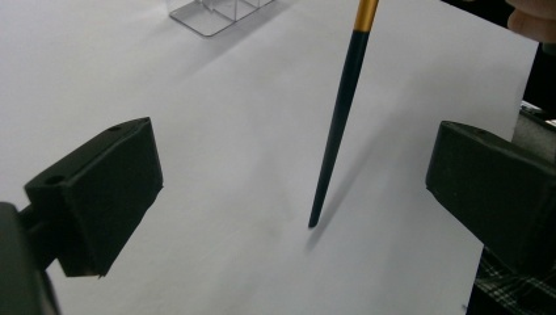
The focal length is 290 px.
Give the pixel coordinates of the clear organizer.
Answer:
[217, 12]

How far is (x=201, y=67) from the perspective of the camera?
264 mm

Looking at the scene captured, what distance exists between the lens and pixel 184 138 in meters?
0.218

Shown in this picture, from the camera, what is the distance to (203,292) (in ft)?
0.533

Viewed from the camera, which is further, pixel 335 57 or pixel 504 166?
pixel 335 57

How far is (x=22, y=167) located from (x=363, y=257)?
23.3 cm

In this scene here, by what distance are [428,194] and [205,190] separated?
0.564 feet

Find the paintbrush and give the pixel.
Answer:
(337, 124)

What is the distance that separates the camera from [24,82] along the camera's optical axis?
0.224 m

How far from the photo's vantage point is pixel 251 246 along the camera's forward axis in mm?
181

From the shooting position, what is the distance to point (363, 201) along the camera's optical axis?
0.213 metres

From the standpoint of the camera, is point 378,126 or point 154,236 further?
point 378,126

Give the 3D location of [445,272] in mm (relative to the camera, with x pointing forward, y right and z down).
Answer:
(192, 113, 78)

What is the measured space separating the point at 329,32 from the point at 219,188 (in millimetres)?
235

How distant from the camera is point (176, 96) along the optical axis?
0.240m

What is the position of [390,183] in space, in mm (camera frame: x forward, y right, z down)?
(226, 89, 20)

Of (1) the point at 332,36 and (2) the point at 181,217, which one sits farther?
(1) the point at 332,36

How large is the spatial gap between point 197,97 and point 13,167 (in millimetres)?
132

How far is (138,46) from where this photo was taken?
268 mm
